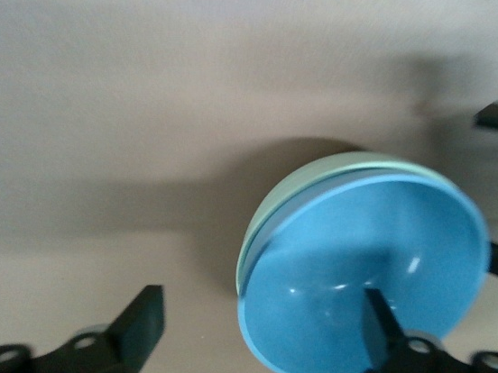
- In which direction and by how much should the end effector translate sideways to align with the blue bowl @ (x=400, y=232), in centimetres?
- 8.3 centimetres to the right
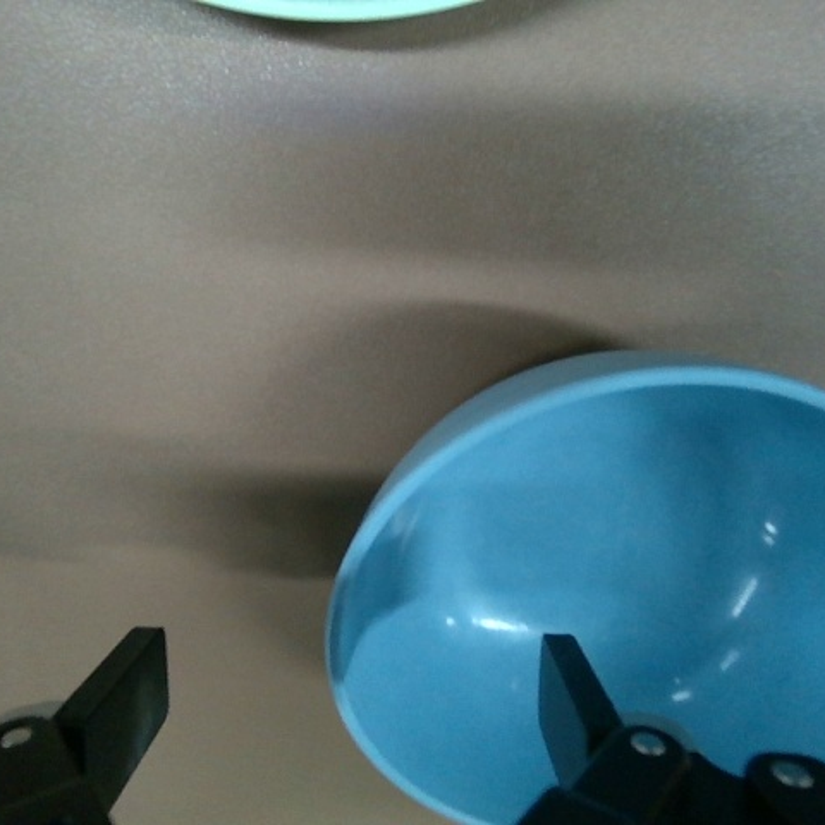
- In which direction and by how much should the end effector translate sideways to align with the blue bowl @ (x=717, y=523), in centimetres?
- 9.9 centimetres to the right
